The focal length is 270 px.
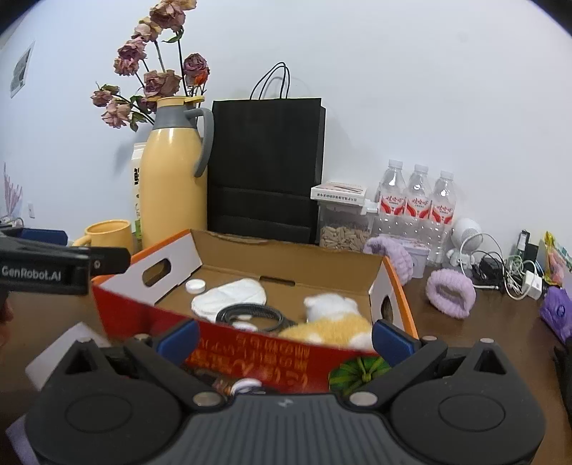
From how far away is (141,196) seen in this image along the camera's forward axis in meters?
0.452

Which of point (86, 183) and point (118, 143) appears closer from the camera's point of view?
point (118, 143)

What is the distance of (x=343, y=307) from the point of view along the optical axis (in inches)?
10.92

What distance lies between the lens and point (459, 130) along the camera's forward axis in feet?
1.589

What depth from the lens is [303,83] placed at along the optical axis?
1.783ft

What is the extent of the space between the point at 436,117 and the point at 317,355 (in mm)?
602

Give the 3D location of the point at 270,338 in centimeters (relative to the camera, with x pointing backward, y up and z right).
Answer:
(-19.7, -6.2, -1.2)

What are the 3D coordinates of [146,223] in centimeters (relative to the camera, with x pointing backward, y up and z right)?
(-45.7, 6.7, -26.8)

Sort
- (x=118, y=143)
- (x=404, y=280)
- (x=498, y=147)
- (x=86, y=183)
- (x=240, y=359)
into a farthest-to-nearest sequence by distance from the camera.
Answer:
1. (x=86, y=183)
2. (x=118, y=143)
3. (x=498, y=147)
4. (x=404, y=280)
5. (x=240, y=359)

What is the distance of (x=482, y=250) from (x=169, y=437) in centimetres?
71.9

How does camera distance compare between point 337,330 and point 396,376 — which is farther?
point 337,330

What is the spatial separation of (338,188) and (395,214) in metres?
0.155

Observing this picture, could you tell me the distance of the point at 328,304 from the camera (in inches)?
11.28

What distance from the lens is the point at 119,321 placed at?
23.9cm

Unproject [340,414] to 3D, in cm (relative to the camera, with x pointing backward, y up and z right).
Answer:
(-5.1, -3.4, 1.2)

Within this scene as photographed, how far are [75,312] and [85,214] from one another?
0.831 metres

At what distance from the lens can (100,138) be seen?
2.403ft

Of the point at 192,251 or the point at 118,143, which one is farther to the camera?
the point at 118,143

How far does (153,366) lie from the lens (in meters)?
0.067

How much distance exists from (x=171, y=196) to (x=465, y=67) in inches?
29.33

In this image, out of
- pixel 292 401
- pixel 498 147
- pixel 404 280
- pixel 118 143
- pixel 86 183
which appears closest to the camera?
pixel 292 401

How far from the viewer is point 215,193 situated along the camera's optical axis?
579mm

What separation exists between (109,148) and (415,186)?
0.970m
